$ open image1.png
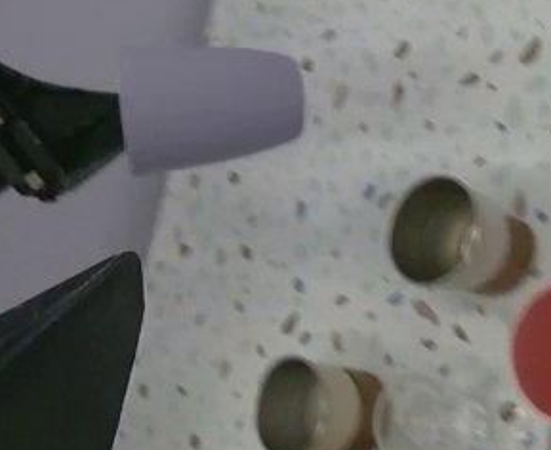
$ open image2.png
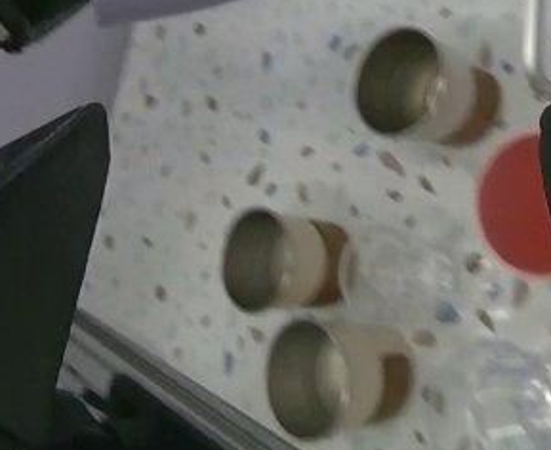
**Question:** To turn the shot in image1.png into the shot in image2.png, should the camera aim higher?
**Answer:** no

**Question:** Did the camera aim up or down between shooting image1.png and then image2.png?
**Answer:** down

